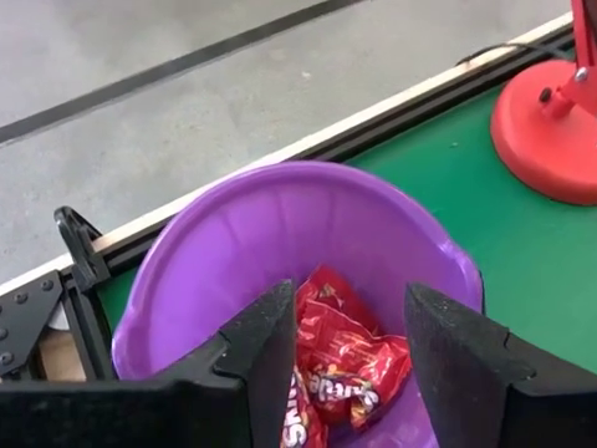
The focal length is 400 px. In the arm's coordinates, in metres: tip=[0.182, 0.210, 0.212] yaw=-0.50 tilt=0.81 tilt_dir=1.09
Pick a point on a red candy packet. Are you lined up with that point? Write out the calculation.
Red candy packet: at (304, 427)
Going straight down, the gripper lands at: (336, 369)
Gap right in the picture ≈ -0.020 m
Gap up in the picture ≈ -0.032 m
Picture right, in the arm's axes = (cos(yaw), sin(yaw)) = (cos(-0.50), sin(-0.50)) = (0.878, -0.479)
Picture up, in the arm's axes = (-sin(yaw), cos(yaw)) = (0.479, 0.878)
Move = gap right * picture right + gap up * picture up = -0.020 * (0.878, -0.479) + (-0.032) * (0.479, 0.878) = (-0.033, -0.019) m
Target = tip + move = (0.182, 0.210) + (-0.033, -0.019) = (0.149, 0.191) m
Distance to move = sqrt((-0.033)^2 + (-0.019)^2) = 0.038 m
Lined up (within 0.02 m)? 0.038 >= 0.02, so no
